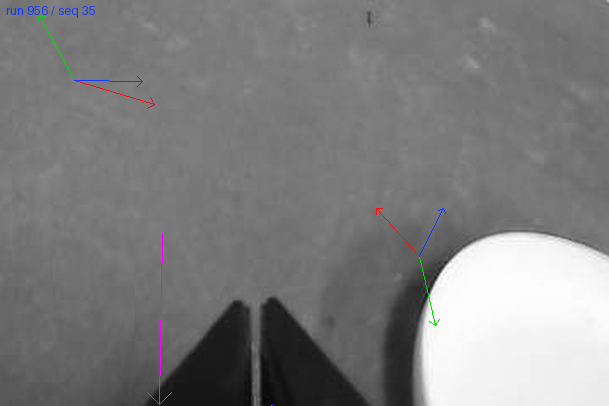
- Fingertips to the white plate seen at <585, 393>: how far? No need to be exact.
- approx. 25 centimeters
